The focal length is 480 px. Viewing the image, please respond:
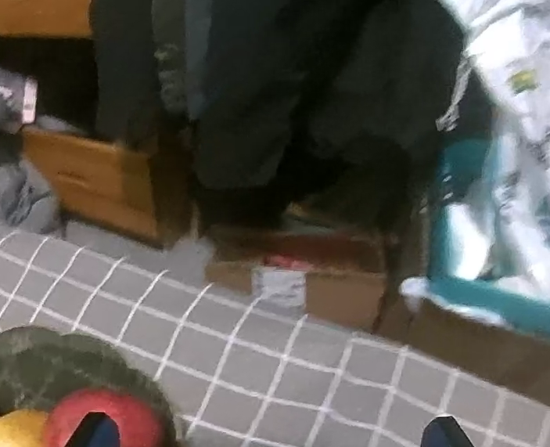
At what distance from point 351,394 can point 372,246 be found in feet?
1.556

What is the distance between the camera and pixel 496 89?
41.7 cm

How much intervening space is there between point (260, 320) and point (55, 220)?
0.724 metres

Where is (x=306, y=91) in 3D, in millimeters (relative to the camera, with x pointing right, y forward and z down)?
(38, 574, -162)

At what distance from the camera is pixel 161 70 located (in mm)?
576

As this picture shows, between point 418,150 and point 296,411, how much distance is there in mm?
373

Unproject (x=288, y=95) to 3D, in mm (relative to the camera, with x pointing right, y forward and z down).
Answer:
(15, 538, -146)

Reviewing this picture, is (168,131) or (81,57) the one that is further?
(81,57)

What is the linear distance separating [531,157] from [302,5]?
276 millimetres

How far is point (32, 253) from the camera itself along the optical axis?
398mm

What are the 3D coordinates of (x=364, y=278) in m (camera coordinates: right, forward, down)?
(0.131, 0.696, 0.078)

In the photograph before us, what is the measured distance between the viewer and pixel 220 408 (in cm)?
31.0

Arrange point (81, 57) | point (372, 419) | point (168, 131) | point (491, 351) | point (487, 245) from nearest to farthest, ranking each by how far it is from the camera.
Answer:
point (372, 419) → point (491, 351) → point (487, 245) → point (168, 131) → point (81, 57)

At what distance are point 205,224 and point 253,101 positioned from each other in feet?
1.434

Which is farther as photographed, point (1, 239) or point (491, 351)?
point (491, 351)

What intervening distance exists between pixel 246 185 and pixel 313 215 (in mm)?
296

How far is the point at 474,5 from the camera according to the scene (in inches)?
15.52

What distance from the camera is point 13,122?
0.850m

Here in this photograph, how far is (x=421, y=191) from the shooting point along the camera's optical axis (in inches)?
23.42

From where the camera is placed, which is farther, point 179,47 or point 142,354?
point 179,47

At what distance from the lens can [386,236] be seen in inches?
31.51

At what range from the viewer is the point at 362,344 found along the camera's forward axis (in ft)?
1.096

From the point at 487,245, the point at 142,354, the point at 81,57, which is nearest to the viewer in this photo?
the point at 142,354
